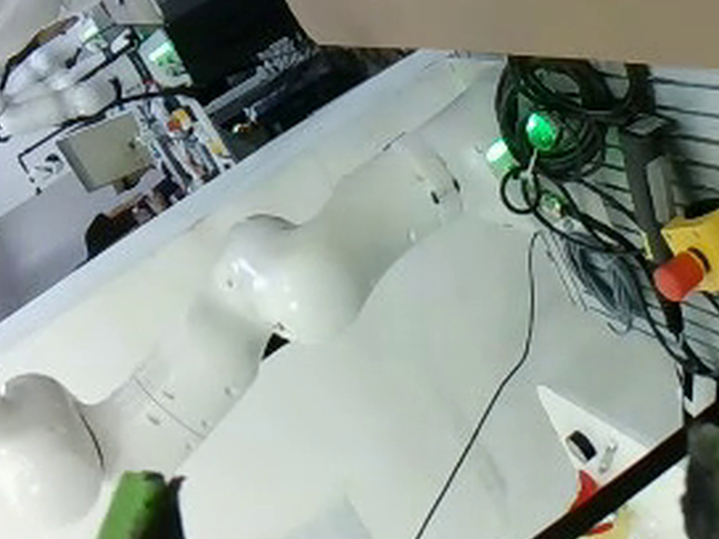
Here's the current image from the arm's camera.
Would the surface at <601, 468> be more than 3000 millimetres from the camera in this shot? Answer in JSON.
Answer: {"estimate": false}
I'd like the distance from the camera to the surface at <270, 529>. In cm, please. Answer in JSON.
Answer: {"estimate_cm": 217.6}
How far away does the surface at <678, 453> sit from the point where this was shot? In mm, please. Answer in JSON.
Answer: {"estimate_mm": 779}
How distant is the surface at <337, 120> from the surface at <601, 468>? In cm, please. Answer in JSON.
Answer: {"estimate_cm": 107.3}
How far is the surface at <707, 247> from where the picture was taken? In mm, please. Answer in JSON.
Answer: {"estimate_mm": 828}
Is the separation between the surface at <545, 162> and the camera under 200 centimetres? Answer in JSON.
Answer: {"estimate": true}
